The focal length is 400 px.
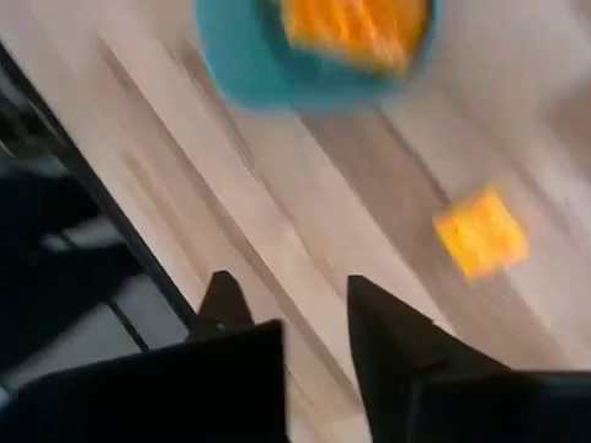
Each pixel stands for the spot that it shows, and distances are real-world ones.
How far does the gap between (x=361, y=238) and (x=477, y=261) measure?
7.1cm

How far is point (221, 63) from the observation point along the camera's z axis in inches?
7.26

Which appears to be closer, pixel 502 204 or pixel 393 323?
pixel 393 323

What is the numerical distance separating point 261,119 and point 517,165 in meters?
0.147

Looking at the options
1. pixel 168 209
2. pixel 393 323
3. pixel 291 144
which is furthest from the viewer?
pixel 168 209

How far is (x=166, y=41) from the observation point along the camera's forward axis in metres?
0.267

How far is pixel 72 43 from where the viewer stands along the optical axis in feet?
1.013

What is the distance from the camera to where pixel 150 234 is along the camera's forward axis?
337mm

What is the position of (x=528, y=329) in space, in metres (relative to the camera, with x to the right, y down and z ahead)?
(0.128, 0.059, 0.215)

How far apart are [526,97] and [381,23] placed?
7.6cm

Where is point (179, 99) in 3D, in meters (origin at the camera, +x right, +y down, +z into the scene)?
(-0.080, -0.085, 0.278)

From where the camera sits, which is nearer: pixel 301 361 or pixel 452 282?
pixel 452 282

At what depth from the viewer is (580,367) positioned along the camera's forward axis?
209 mm

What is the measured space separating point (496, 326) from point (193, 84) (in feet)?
0.789

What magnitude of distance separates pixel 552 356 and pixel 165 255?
28.0cm

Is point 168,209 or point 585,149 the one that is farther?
point 168,209

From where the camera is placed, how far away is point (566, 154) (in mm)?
182

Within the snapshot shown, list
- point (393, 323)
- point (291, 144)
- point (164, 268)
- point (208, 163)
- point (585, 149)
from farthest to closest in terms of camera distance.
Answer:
point (164, 268)
point (208, 163)
point (291, 144)
point (585, 149)
point (393, 323)

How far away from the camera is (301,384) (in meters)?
0.310

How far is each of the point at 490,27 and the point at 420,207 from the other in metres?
0.093

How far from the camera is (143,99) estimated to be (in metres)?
0.293

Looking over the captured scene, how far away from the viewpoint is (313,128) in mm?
238

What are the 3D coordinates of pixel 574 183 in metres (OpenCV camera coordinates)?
(0.131, -0.018, 0.185)
